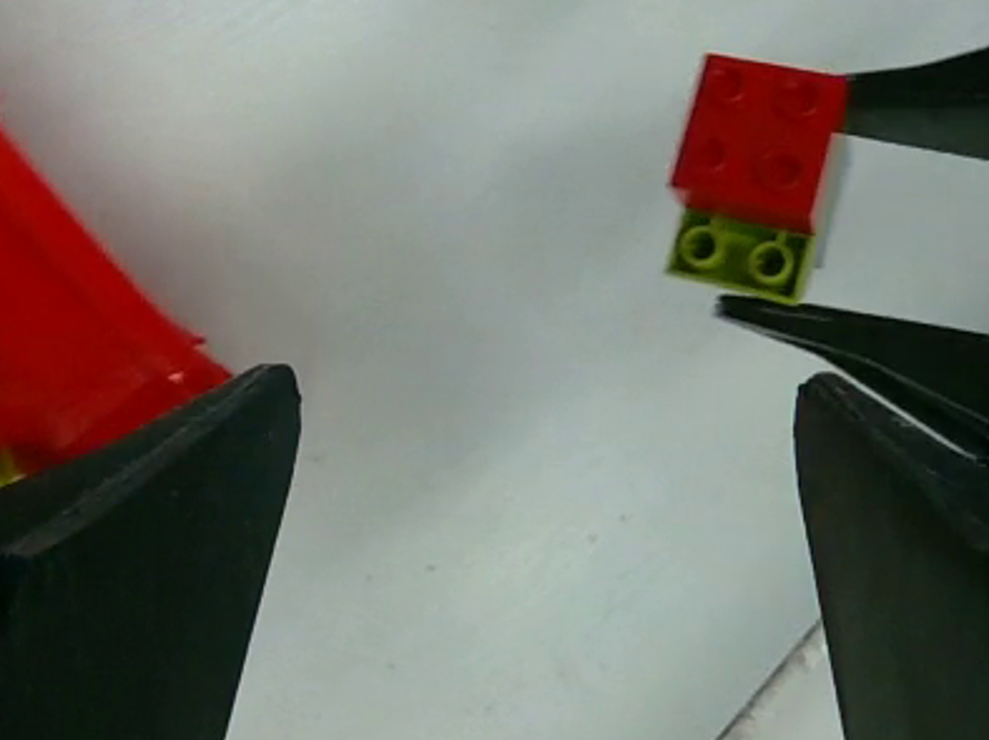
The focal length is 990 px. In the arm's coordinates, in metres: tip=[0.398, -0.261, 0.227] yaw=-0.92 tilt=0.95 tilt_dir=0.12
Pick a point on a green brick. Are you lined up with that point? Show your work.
Green brick: at (744, 257)
Spot straight below the gripper: (195, 276)
Gap right in the image ≈ 0.081 m
Gap up in the image ≈ 0.014 m
Image right, in the arm's axes = (cos(yaw), sin(yaw)) = (cos(-0.92), sin(-0.92)) = (0.606, -0.796)
Image up, in the arm's axes = (-sin(yaw), cos(yaw)) = (0.796, 0.606)
Move = gap right × image right + gap up × image up = 0.081 × (0.606, -0.796) + 0.014 × (0.796, 0.606) = (0.060, -0.056) m
Goal = tip + move = (0.398, -0.261) + (0.060, -0.056) = (0.458, -0.317) m
Length of the move = √(0.060² + (-0.056)²) = 0.082 m
Lined up (within 0.02 m)? 0.082 ≥ 0.02, so no
